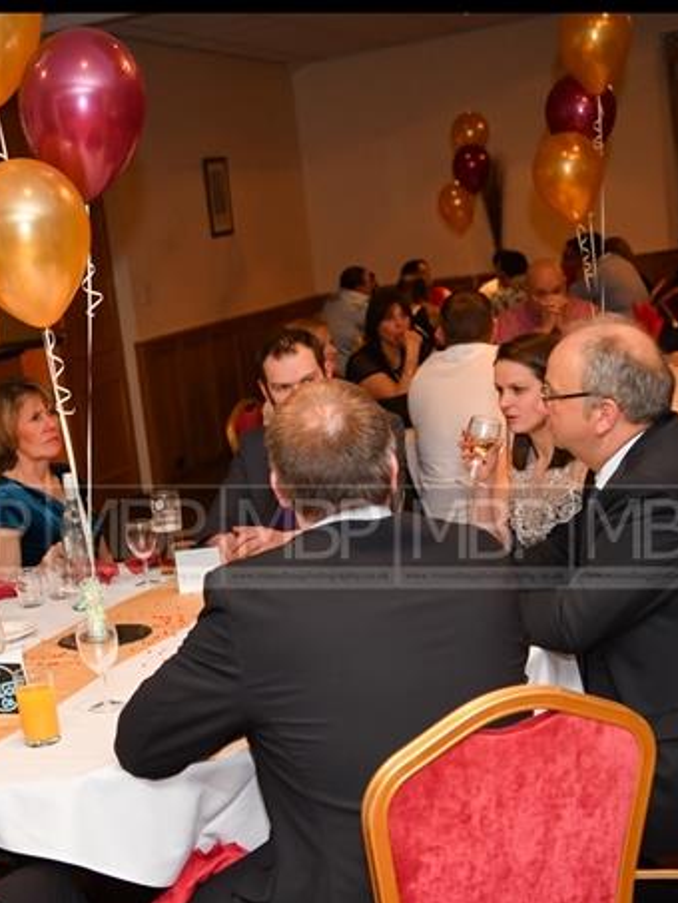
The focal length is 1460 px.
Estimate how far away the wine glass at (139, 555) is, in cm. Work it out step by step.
Endpoints: (142, 519), (144, 583)
True size ≈ 15.0 cm
Size in the image = √((144 - 142)² + (583 - 519)²) = 64 px
Distance = focal length × true size / size in the image = 1460 × 15.0 / 64 = 342.2 cm
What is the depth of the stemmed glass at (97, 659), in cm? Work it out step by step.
Endpoints: (89, 619), (107, 713)
True size ≈ 16.6 cm
Size in the image = √((107 - 89)² + (713 - 619)²) = 96 px
Distance = focal length × true size / size in the image = 1460 × 16.6 / 96 = 252.5 cm
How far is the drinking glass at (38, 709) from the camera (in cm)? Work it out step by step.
Endpoints: (34, 675), (42, 746)
True size ≈ 11.8 cm
Size in the image = √((42 - 34)² + (746 - 675)²) = 71 px
Distance = focal length × true size / size in the image = 1460 × 11.8 / 71 = 242.6 cm
